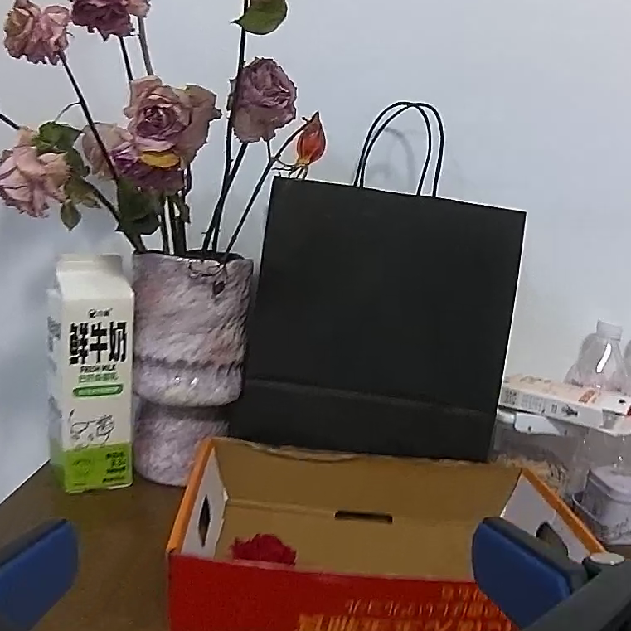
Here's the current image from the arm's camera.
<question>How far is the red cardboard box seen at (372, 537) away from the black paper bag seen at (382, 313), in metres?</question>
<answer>0.216 m.</answer>
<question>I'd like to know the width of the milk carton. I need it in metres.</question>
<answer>0.080 m.</answer>
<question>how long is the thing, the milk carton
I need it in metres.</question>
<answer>0.234 m.</answer>
